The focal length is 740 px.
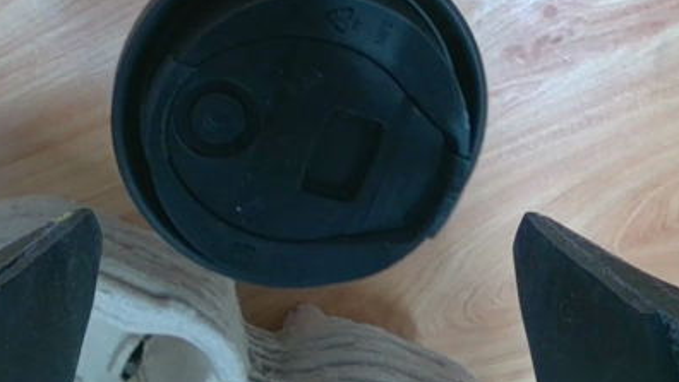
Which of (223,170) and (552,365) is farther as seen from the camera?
(223,170)

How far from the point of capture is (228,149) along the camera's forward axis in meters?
0.158

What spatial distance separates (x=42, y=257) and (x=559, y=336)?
85 mm

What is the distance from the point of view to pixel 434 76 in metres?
0.154

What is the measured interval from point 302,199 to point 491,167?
145 millimetres

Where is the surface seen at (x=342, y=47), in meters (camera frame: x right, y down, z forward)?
(0.000, -0.029, 0.149)

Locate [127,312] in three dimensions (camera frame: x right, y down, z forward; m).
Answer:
(-0.060, 0.034, 0.209)

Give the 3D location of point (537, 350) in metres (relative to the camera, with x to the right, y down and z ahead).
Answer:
(0.036, 0.029, 0.138)

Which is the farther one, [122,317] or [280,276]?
[122,317]

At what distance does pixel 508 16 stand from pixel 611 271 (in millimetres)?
172

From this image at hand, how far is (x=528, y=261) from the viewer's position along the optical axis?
0.464 feet

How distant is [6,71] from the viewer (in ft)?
0.808

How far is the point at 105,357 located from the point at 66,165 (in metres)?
0.070

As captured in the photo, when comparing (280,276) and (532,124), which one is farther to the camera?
(532,124)

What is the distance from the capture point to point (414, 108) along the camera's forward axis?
0.157 m

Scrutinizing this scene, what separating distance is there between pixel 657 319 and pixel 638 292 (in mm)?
12

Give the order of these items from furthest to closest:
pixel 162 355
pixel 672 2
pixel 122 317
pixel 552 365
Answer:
pixel 672 2
pixel 162 355
pixel 122 317
pixel 552 365

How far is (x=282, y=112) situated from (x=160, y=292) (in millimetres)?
84

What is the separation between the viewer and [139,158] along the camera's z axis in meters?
0.163

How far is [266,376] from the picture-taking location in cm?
23.8

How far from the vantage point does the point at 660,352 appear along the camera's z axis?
9.0 centimetres

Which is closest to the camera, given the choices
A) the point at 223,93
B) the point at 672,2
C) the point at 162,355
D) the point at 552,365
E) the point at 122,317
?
the point at 552,365

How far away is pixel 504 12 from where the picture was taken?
0.266 meters
